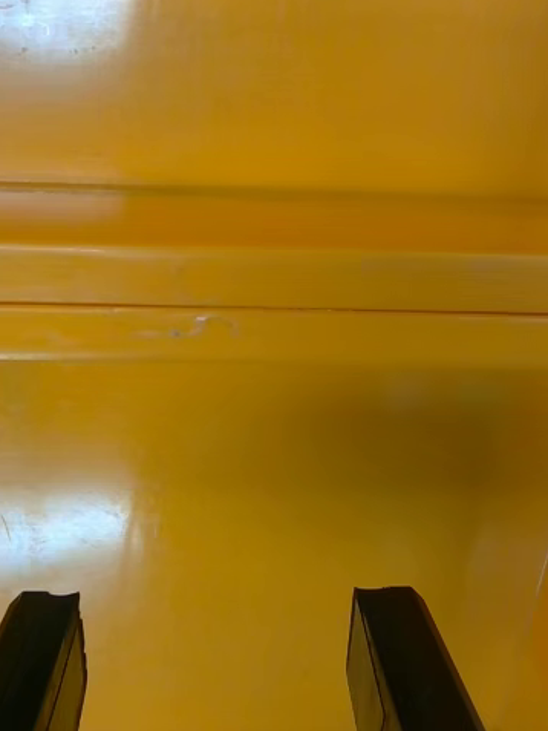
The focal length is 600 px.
Q: I'm wondering how far the spot at x=287, y=417 is from the spot at x=313, y=146. Use cm. Roughly is fine.
A: 10 cm
Q: I'm wondering how far the spot at x=11, y=357 is from the spot at x=9, y=83. Use cm. Roughly is fine.
A: 9 cm
Q: I'm wondering how far the spot at x=42, y=60 is from the spot at x=65, y=478. Use cm. Roughly is fine.
A: 15 cm
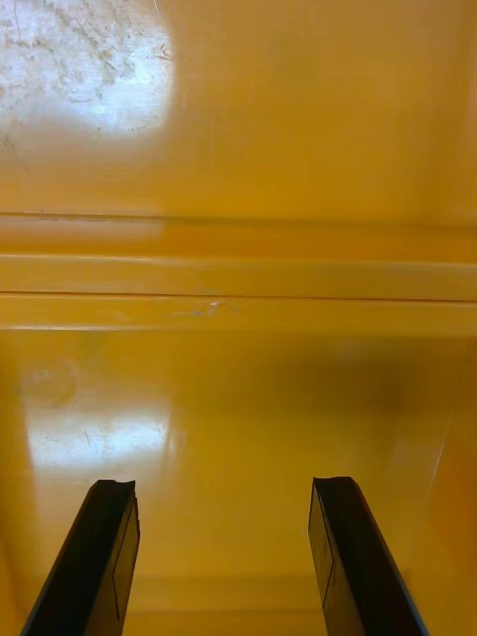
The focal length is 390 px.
Q: I'm wondering how far the spot at x=282, y=140 is from the spot at x=326, y=184. Use cm. Roughly is fine.
A: 3 cm
Q: I'm wondering how far the spot at x=181, y=82 is from the spot at x=145, y=222. Use cm. Roughly is fine.
A: 7 cm
Q: I'm wondering how far the spot at x=301, y=381 is from the spot at x=38, y=314. Use cm. Roughly is fine.
A: 15 cm
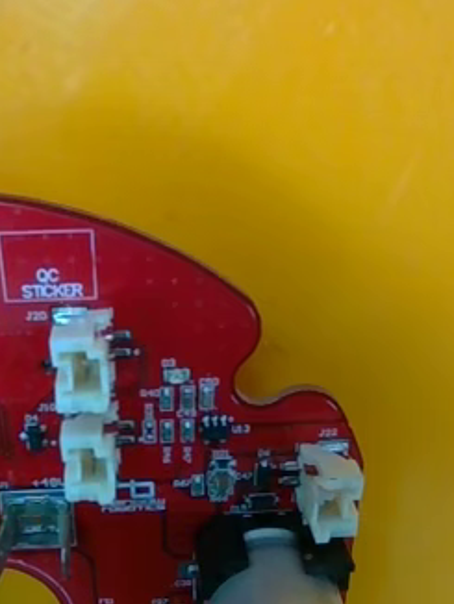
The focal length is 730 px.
Q: I'm wondering how far the spot at x=73, y=276 is from the spot at x=188, y=506. Use cm. Roughly is fine.
A: 3 cm
Q: I'm wondering how far the spot at x=151, y=84 is from the spot at x=62, y=367. Use cm. Roughly is fine.
A: 4 cm
Q: I'm wondering how far the spot at x=267, y=449 is from the spot at x=73, y=2. Use cm. Roughly is fine.
A: 5 cm
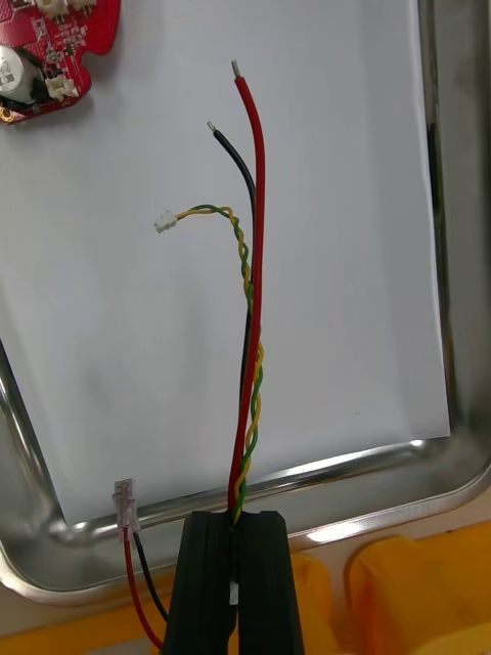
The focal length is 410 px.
Q: I'm wondering how far the spot at x=354, y=266 is from the spot at x=309, y=176. Use cm. Roughly is fine.
A: 5 cm
Q: I'm wondering how far the spot at x=219, y=164 is from the spot at x=351, y=57. Use cm. Roughly is fine.
A: 7 cm
Q: I'm wondering how far the spot at x=130, y=263 is from the spot at x=319, y=242. Use cm. Roughly is fine.
A: 9 cm
